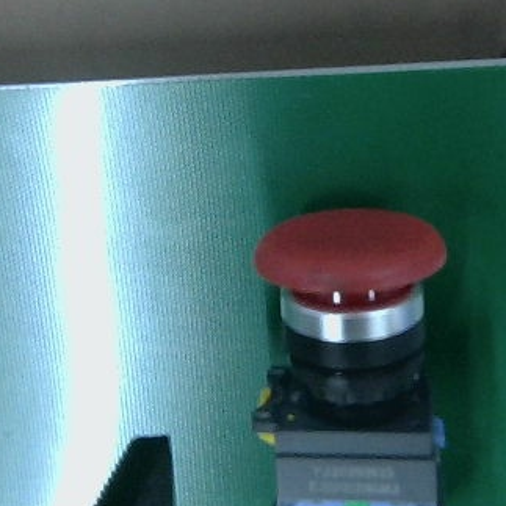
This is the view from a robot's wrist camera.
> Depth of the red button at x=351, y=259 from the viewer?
It's 14.2 centimetres away.
